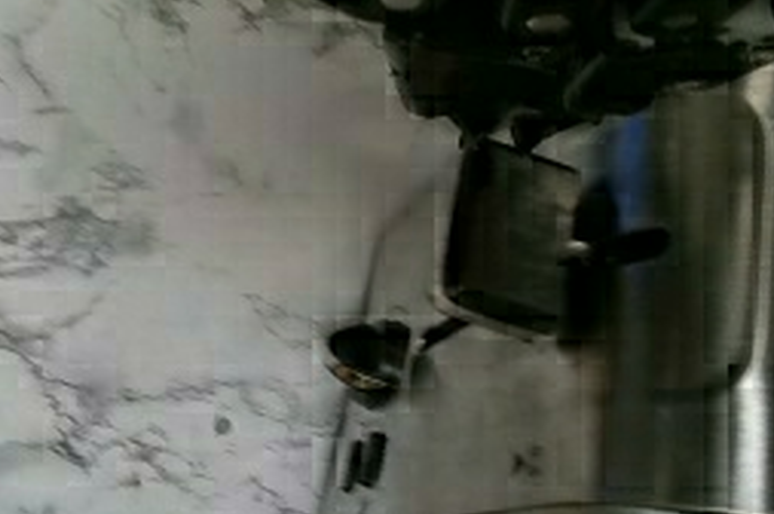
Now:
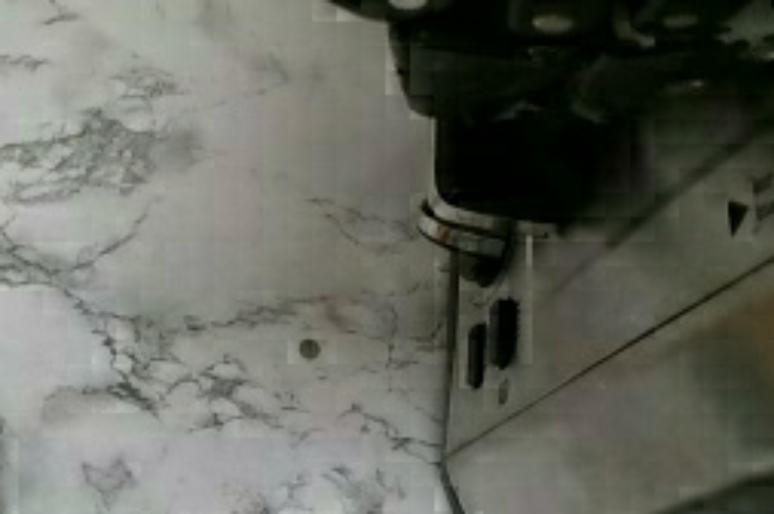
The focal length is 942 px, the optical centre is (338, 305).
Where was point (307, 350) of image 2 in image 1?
[221, 426]
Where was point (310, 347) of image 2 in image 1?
[223, 424]
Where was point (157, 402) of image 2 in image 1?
[89, 461]
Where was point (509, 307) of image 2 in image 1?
[379, 441]
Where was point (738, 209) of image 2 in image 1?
[519, 461]
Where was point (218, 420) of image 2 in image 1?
[138, 481]
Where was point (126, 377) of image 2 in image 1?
[66, 437]
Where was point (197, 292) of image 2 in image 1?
[136, 368]
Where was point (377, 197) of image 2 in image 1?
[300, 299]
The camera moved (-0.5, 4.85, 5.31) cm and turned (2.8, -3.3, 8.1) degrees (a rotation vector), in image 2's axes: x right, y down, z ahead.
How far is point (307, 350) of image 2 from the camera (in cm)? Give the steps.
Same point in image 1: (221, 426)
Lens distortion: small
Without the rotation = (221, 426) rotated by (-2.8, 3.3, -8.1) degrees = (296, 484)
Parallax in y = 484 - 350 = 134 px
Pixels from centre = 484 - 305 = 179 px
Depth = (focal length · move down - pixels from centre · move ahead) / parallax = (942 · 4.85 - 179 · 5.31) / 134 = (4568.7 - 950.49) / 134 = 3618.21 / 134 = 27.0 cm
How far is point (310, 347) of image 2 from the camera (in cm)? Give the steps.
Same point in image 1: (223, 424)
Lens distortion: small
Without the rotation = (223, 424) rotated by (-2.8, 3.3, -8.1) degrees = (298, 482)
Parallax in y = 482 - 347 = 135 px
Pixels from centre = 482 - 305 = 177 px
Depth = (focal length · move down - pixels from centre · move ahead) / parallax = (942 · 4.85 - 177 · 5.31) / 135 = (4568.7 - 939.87) / 135 = 3628.83 / 135 = 26.9 cm
